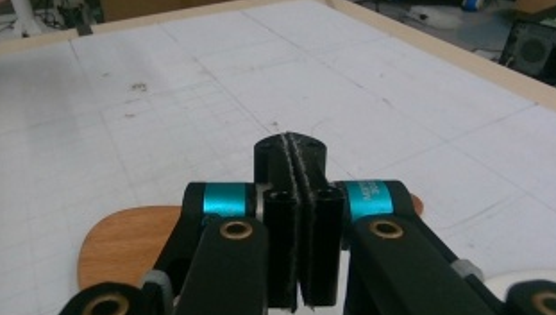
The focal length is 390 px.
[request] What distance is the surface at (508,27) from the camera at (mm)?
[reply] 2444 millimeters.
[request] Which of the surface at (161,167) and the surface at (404,101) is at the greater distance from the camera?
[reply] The surface at (404,101).
[request] Is the surface at (499,17) at less than 5000 millimeters from the camera?
[reply] Yes.
[request] Checking: how far is the surface at (304,262) from my camera right now (mm)?
[reply] 77 millimeters.
[request] Distance, the surface at (404,101) to the surface at (304,262) (mm)?
[reply] 344 millimeters.
[request] How far is the surface at (539,210) from me, looking through this camera (mm)?
[reply] 277 millimeters.
[request] how far apart the surface at (508,27) and the surface at (499,17)
[mm]
[reply] 171 millimeters.
[request] Given 400 millimeters, is the surface at (517,224) nearer the camera than that?
[reply] Yes.
